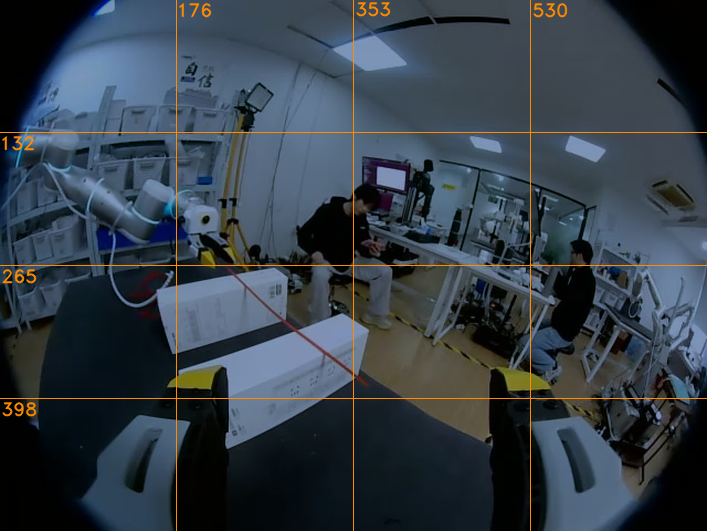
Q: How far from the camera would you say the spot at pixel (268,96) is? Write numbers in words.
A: One hundred forty-five centimetres
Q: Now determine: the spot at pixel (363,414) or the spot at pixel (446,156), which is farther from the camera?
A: The spot at pixel (446,156)
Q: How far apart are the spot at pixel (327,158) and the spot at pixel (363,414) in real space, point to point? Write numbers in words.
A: Three hundred twenty-four centimetres
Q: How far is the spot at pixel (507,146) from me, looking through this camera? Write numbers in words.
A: Three hundred twenty-nine centimetres
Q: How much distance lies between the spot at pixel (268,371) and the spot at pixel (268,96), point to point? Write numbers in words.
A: Two hundred ten centimetres
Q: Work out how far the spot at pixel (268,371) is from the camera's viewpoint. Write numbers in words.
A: Twenty-four centimetres
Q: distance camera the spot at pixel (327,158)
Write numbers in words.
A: Two hundred ninety-eight centimetres
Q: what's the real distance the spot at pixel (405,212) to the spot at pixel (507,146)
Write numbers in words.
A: Two hundred sixty-four centimetres
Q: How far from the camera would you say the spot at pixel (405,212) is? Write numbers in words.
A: Three hundred seventeen centimetres
